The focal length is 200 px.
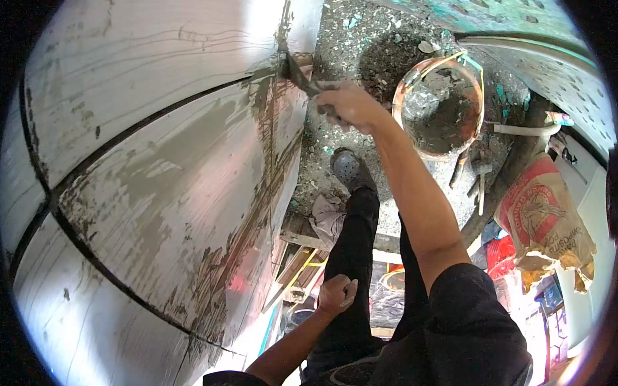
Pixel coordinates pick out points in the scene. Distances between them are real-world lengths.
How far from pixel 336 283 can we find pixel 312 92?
1.319 ft

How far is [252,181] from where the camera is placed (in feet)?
1.145

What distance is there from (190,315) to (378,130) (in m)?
0.356

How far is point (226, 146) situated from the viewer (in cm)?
23.2

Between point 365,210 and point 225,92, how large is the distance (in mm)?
607

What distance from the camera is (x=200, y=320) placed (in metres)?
0.215

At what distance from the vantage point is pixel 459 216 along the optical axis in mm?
806

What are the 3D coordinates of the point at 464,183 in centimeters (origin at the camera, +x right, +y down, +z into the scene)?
(68.4, -4.3, 70.3)

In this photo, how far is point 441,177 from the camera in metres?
0.724

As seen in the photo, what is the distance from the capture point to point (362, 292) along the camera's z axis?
501 millimetres

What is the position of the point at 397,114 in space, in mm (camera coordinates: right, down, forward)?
(221, -195, 445)

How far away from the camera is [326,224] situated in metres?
0.876

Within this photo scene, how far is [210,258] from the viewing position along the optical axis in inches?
9.44

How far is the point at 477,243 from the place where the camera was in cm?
71.8

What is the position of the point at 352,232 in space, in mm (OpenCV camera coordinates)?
(141, 129, 651)
